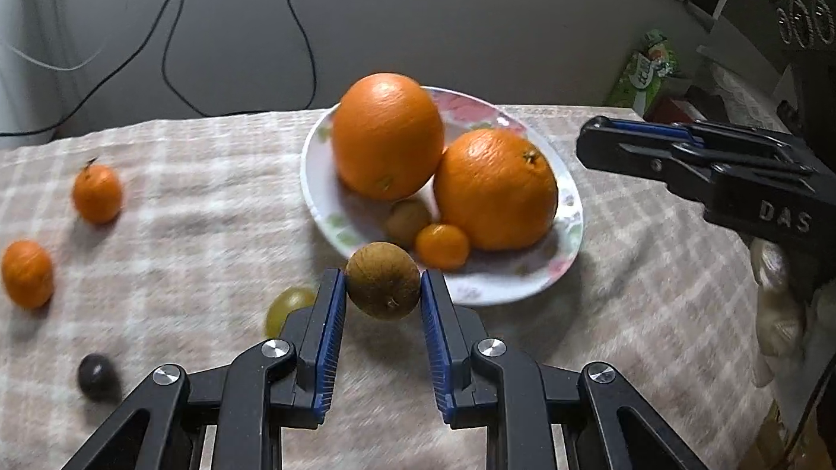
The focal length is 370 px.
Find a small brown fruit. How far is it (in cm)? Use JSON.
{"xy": [382, 271], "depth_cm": 11.5}
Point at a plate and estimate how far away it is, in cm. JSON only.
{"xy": [349, 217], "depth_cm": 19.4}
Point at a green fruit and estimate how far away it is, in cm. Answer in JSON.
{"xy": [286, 300], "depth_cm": 14.9}
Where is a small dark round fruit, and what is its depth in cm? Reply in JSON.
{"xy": [98, 381], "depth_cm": 11.1}
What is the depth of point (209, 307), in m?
0.166
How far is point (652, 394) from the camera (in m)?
0.153
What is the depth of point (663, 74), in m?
0.638
